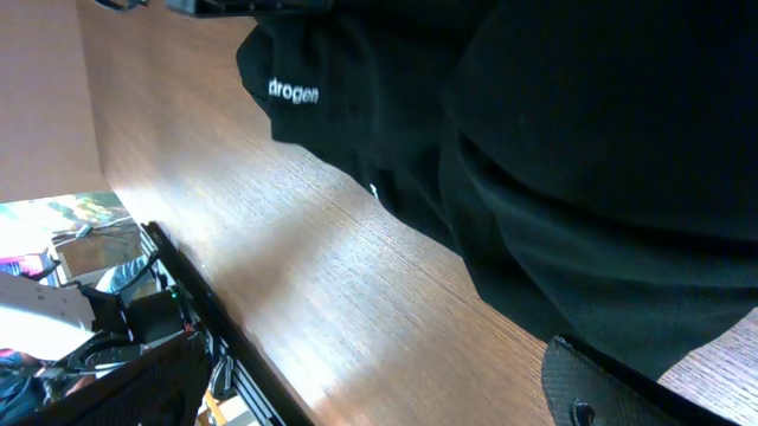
For the TCP to aim directly at the black garment seen at (540, 122), the required in-plane correction is 0.064 meters right and 0.041 meters up.
Depth-wise, along the approach, the black garment seen at (540, 122) lies in front of the fingers by 0.079 meters.
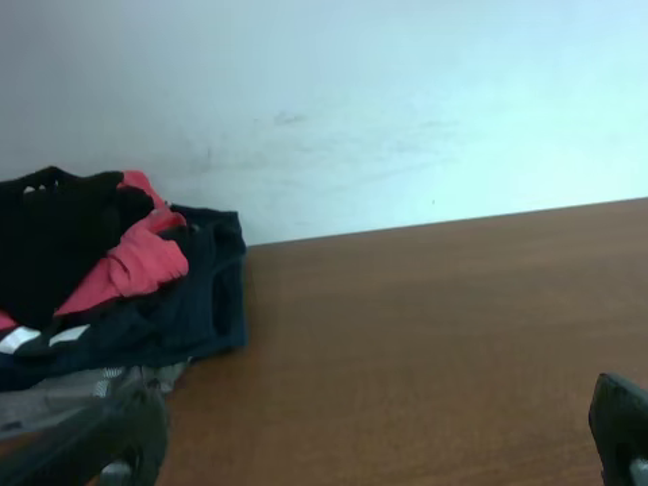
Depth-wise, along the approach, the navy garment seen at (162, 328) lies in front of the fingers by 0.230 meters.
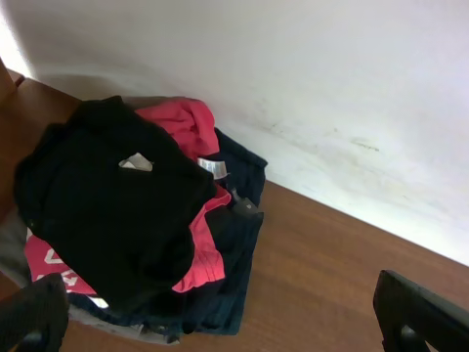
Depth-wise, along the approach, the black garment seen at (110, 213) lies in front of the fingers by 0.191 meters.
